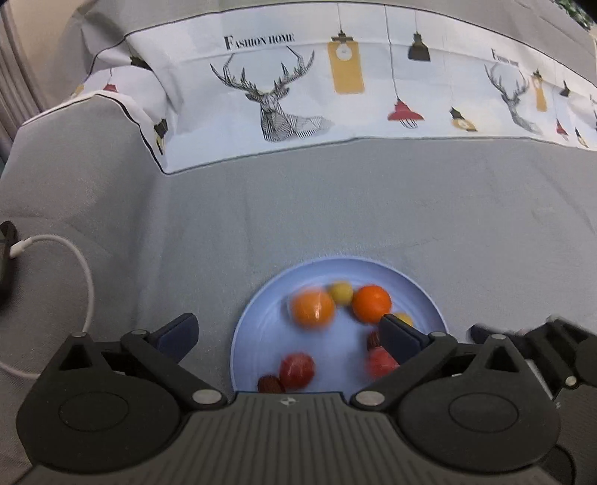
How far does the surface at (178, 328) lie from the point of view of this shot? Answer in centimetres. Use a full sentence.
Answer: Measured from the camera, the surface at (178, 328) is 11.6 centimetres away.
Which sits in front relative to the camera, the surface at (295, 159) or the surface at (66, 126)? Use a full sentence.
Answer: Between the surface at (295, 159) and the surface at (66, 126), the one more in the foreground is the surface at (66, 126).
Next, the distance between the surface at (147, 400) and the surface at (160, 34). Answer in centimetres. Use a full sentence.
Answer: The direct distance between the surface at (147, 400) and the surface at (160, 34) works out to 53.4 centimetres.
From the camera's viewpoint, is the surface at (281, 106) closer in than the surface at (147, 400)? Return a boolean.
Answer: false
